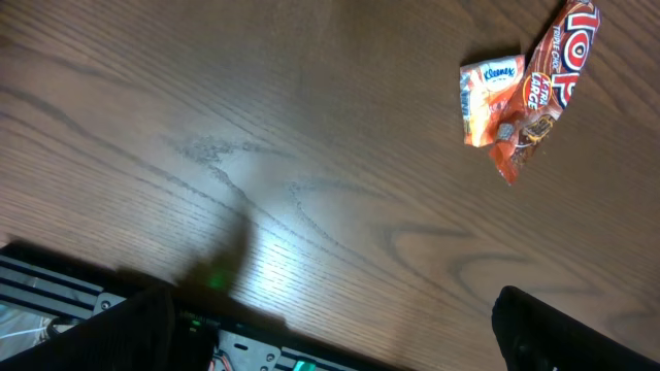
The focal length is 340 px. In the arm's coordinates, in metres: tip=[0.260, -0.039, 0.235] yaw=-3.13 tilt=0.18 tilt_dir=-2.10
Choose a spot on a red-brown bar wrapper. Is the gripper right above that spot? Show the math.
Red-brown bar wrapper: at (537, 104)
Spot straight below the gripper: (308, 145)
Gap right in the picture: about 0.203 m
Gap up in the picture: about 0.044 m
Picture right, in the arm's axes = (cos(yaw), sin(yaw)) = (cos(-3.13), sin(-3.13)) = (-1.000, -0.012)
Picture up, in the arm's axes = (-sin(yaw), cos(yaw)) = (0.012, -1.000)
Move = gap right * picture right + gap up * picture up = 0.203 * (-1.000, -0.012) + 0.044 * (0.012, -1.000) = (-0.202, -0.046) m
Goal = tip + move = (0.260, -0.039) + (-0.202, -0.046) = (0.058, -0.085) m
Distance to move = sqrt((-0.202)^2 + (-0.046)^2) = 0.207 m
Lined up (within 0.02 m)? 0.207 >= 0.02, so no
